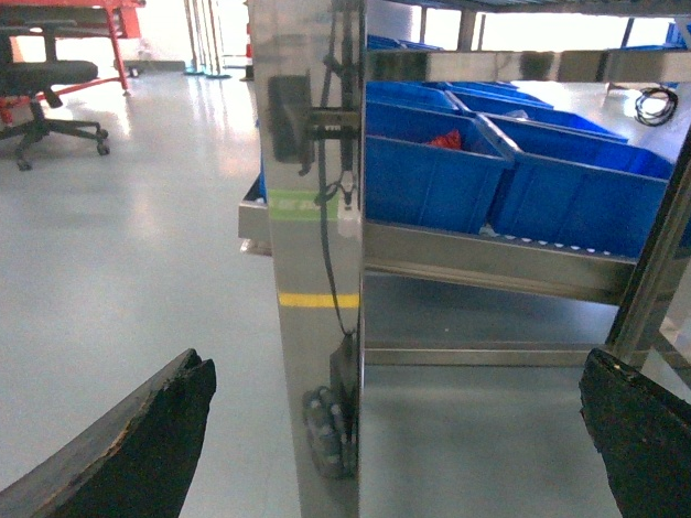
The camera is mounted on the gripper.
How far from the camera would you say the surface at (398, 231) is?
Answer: Roughly 84.8 cm
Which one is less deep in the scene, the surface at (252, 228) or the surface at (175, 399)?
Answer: The surface at (175, 399)
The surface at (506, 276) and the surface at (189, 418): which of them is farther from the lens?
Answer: The surface at (506, 276)
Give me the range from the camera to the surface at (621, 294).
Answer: Roughly 89.9 cm
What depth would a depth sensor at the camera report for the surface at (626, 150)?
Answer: Roughly 111.8 cm
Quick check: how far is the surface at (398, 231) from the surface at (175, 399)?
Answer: Roughly 78.0 cm
